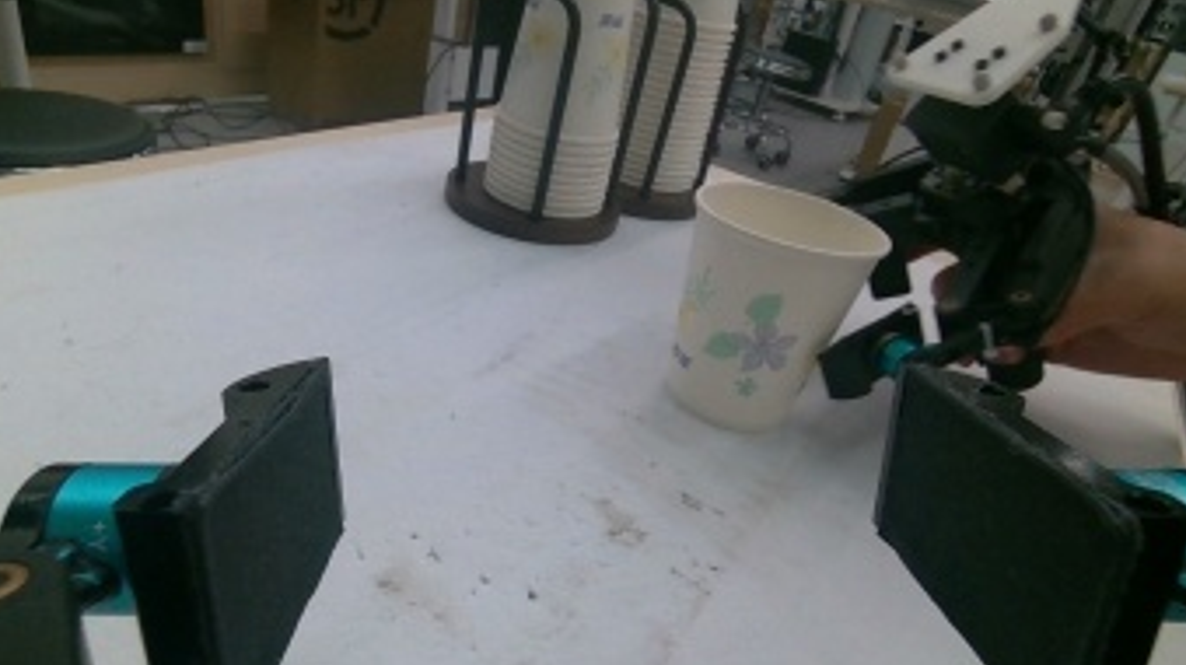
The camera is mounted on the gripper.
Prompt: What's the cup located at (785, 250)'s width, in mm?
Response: The true width of the cup located at (785, 250) is 57mm.

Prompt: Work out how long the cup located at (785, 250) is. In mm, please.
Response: Tip to tip, the cup located at (785, 250) measures about 96mm.

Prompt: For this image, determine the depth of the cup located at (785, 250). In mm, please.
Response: The estimated depth of the cup located at (785, 250) from the camera is 254mm.

